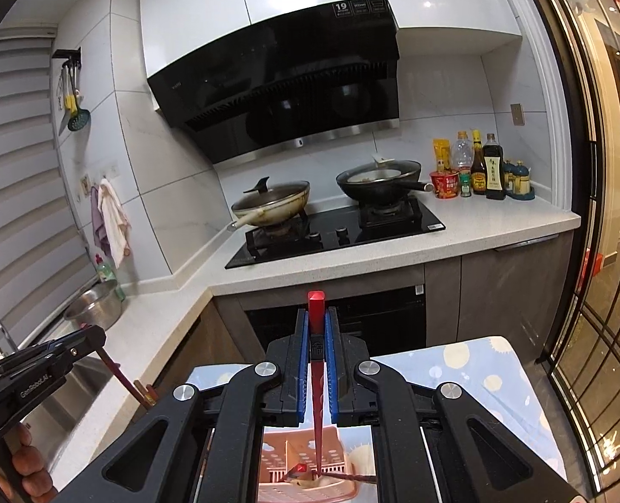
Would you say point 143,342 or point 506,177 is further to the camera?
point 506,177

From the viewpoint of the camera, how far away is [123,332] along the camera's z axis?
65.6cm

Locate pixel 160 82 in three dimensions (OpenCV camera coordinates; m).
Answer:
(-0.563, -0.629, 0.713)

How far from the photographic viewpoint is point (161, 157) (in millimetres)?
841

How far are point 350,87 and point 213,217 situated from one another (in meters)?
0.835

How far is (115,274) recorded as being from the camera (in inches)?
34.82

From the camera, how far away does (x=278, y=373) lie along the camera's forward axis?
7.3 centimetres

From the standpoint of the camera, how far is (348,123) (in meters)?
1.024

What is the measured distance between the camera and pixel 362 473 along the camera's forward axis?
0.265 meters

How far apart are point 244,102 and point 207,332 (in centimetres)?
84.2

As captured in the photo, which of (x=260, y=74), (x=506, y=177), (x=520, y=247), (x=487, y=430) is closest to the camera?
(x=487, y=430)

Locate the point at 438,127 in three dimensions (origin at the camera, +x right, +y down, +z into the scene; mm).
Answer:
(598, -584, 1030)

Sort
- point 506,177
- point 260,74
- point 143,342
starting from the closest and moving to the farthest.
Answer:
1. point 143,342
2. point 260,74
3. point 506,177

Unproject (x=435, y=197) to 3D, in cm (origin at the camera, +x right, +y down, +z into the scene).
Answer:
(54.7, -23.7, 104.7)

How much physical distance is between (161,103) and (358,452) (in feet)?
3.887

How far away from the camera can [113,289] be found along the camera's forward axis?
738mm

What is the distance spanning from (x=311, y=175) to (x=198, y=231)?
0.579 metres

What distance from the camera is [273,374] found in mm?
72

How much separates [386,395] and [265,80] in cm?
96.0

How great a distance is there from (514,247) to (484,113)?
778mm

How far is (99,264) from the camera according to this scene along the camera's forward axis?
82.9 centimetres

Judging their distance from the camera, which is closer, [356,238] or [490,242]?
[490,242]

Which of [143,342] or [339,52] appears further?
[339,52]
